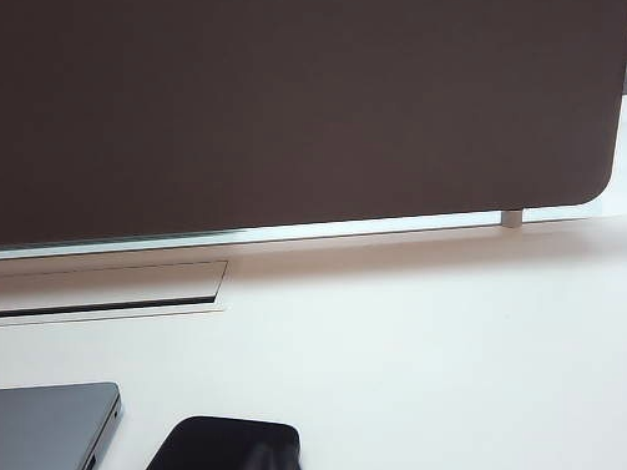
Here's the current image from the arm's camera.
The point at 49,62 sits 55.3 cm from the camera.
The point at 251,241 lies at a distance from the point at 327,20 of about 25.7 cm.
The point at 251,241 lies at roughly 66.0 cm from the camera.
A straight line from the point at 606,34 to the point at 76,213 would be 56.7 cm long.
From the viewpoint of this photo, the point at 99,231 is 63.5 cm away.
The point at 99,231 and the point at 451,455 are 46.2 cm apart.
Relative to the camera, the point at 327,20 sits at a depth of 53.4 cm.
